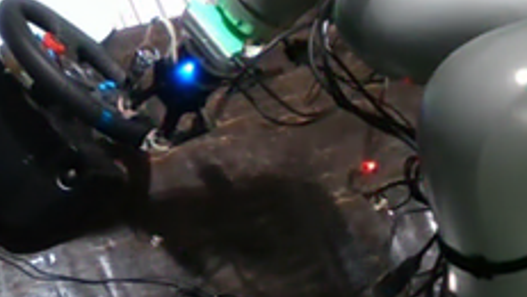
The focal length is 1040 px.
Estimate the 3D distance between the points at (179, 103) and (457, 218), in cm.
53.1
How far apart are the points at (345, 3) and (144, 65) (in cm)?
38.7
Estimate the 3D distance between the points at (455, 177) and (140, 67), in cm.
59.6
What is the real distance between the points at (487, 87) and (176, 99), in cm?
56.4
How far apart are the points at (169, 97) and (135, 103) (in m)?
0.054
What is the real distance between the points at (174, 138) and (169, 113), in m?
0.035
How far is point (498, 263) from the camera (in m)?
0.834
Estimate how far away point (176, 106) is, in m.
1.294
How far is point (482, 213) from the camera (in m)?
0.799
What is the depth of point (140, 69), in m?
1.321
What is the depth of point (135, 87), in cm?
133.8
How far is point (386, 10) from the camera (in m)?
0.917
